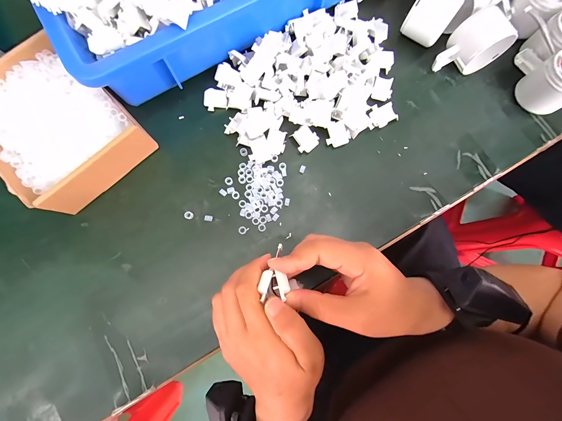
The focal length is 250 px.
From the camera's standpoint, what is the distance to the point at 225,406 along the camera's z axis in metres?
0.229

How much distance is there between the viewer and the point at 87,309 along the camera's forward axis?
0.281 metres

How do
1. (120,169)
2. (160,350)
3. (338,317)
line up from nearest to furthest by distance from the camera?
(338,317) < (160,350) < (120,169)

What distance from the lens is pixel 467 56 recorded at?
308mm

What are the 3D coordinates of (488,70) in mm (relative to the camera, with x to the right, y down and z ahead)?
(279, -188, 338)

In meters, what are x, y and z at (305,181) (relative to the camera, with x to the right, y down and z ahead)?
(0.031, -0.036, 0.309)

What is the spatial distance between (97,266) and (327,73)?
0.364 metres

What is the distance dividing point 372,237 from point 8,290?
422mm

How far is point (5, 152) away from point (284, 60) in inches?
12.98

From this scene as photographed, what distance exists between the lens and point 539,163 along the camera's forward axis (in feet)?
1.977

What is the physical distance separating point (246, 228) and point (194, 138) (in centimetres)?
13.5

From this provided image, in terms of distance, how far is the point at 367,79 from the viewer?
0.318 meters

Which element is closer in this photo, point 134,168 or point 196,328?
point 196,328

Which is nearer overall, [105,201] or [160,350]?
[160,350]

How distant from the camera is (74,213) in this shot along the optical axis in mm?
299

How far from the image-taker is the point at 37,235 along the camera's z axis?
29.9 cm

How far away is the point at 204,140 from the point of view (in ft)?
1.047

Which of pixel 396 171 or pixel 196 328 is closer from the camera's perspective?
pixel 196 328

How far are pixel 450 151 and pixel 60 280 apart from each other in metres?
0.493

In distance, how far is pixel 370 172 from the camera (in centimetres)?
31.2

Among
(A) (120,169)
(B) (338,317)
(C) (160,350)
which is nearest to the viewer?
(B) (338,317)

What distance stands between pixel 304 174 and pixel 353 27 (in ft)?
0.674

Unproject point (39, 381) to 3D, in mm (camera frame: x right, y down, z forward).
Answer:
(-255, 181, 266)
